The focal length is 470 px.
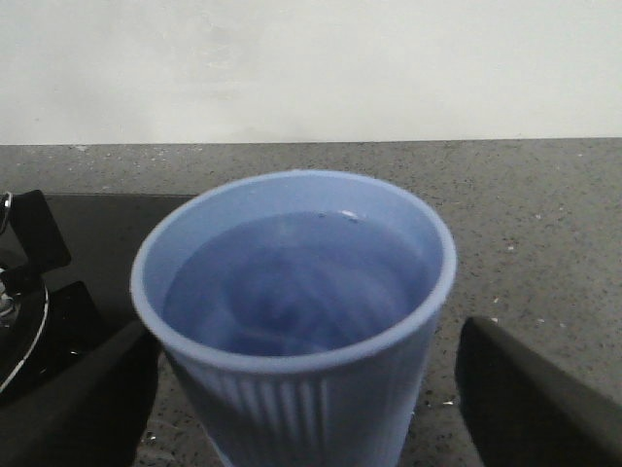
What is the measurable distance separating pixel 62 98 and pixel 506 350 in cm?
46.7

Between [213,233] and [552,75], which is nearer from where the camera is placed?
[213,233]

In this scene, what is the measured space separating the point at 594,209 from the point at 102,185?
14.59 inches

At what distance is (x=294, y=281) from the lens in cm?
15.8

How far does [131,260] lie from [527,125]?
32.3 cm

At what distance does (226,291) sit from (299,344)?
0.029m

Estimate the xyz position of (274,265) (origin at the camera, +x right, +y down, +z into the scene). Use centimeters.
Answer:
(-1.3, 1.4, 15.8)

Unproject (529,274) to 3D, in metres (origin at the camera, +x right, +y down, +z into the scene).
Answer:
(0.120, 0.029, 0.269)

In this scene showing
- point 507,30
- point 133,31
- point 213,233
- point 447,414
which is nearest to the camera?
point 213,233

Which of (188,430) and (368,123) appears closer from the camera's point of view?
(188,430)

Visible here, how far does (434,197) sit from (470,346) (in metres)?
0.244

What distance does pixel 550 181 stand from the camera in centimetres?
34.6

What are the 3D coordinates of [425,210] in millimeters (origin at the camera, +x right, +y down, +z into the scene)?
(30, -3, 130)

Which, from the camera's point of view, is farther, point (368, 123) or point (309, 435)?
point (368, 123)

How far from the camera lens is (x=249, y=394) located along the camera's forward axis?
95mm

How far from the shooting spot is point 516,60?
369mm

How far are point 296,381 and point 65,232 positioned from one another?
308mm

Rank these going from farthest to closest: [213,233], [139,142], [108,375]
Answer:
[139,142] → [213,233] → [108,375]

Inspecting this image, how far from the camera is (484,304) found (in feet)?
0.829

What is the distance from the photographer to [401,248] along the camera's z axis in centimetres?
13.9

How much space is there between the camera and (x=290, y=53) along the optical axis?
390 millimetres

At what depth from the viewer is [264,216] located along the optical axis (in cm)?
15.9

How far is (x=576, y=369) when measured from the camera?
216 mm
